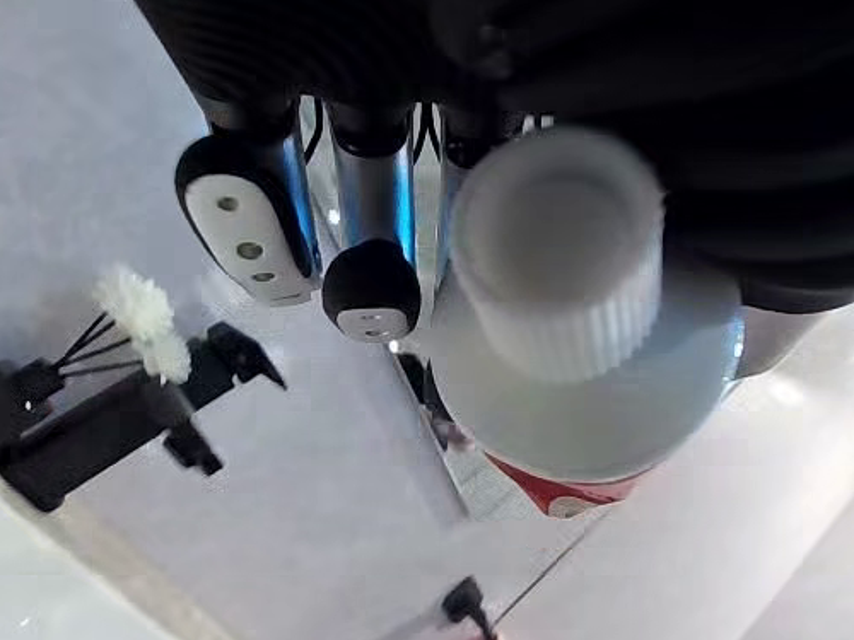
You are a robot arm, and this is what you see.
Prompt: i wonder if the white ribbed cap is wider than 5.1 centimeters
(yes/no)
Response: No

